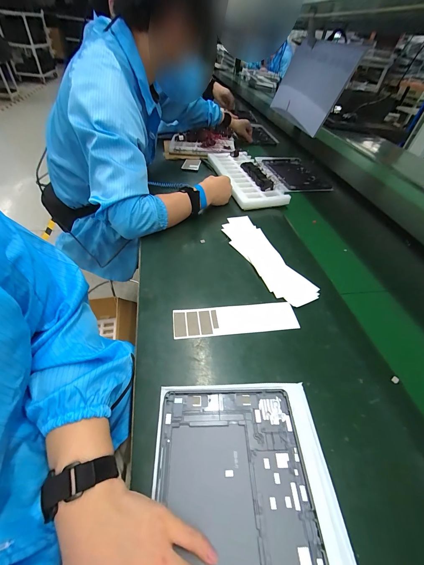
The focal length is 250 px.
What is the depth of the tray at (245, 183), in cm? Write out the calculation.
Endpoints: (208, 154), (288, 203)
Real size ≈ 31.5 cm
Size in the image = sqrt((288 - 208)^2 + (203 - 154)^2) = 94 px
Distance = focal length * real size / size in the image = 250 * 31.5 / 94 = 83.8 cm
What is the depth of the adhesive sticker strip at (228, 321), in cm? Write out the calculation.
Endpoints: (173, 325), (295, 315)
Real size ≈ 21.6 cm
Size in the image = sqrt((295 - 173)^2 + (325 - 315)^2) = 122 px
Distance = focal length * real size / size in the image = 250 * 21.6 / 122 = 44.3 cm
